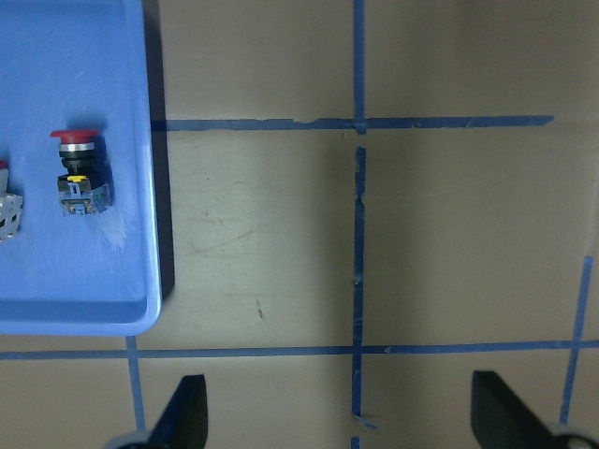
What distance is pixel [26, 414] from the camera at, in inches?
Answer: 19.0
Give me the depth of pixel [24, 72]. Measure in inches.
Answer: 15.3
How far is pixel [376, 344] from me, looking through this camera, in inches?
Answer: 18.5
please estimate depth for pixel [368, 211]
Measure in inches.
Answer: 17.0
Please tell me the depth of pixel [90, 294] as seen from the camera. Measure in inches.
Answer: 17.5
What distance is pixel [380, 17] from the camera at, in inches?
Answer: 15.2
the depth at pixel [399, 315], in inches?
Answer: 18.2
